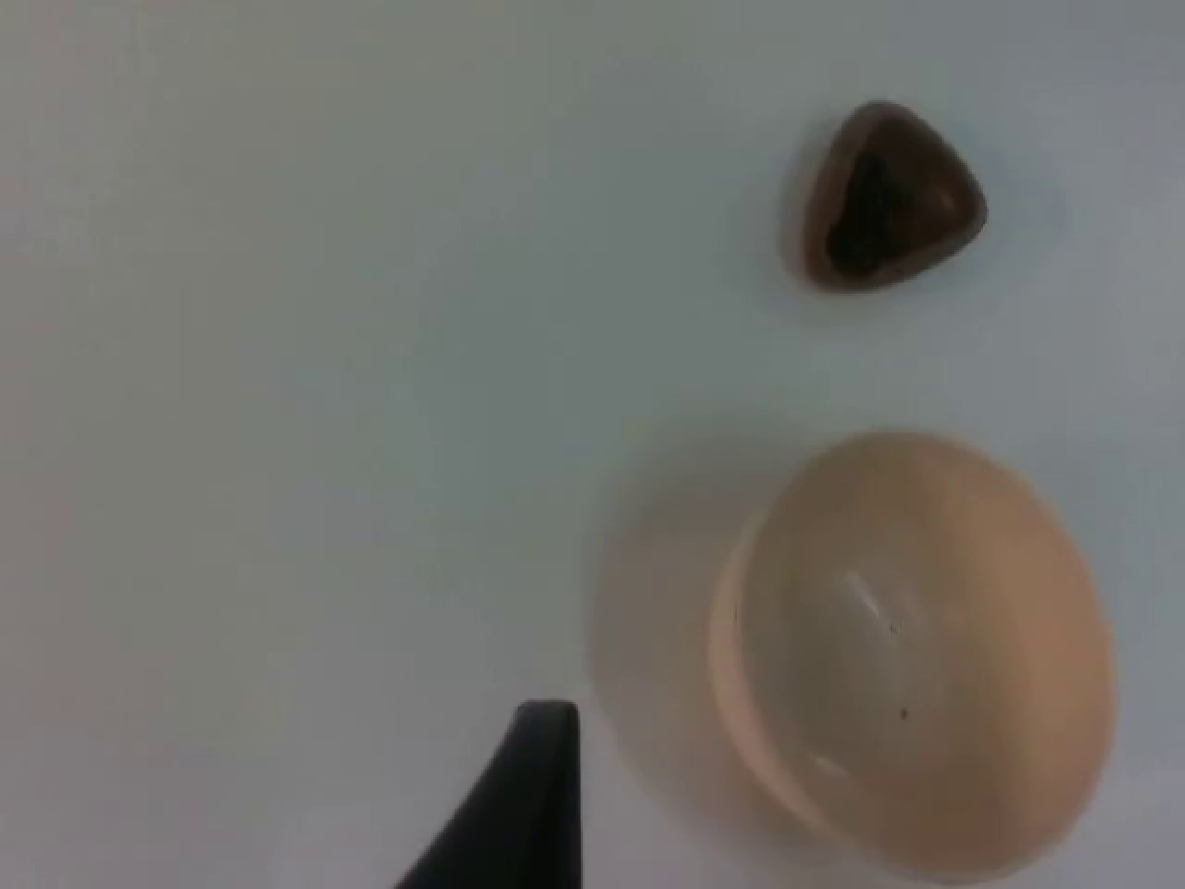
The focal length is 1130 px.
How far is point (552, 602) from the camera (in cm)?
39.3
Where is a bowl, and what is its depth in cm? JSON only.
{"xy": [911, 639], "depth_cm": 43.9}
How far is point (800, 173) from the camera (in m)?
0.493
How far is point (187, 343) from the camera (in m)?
0.372
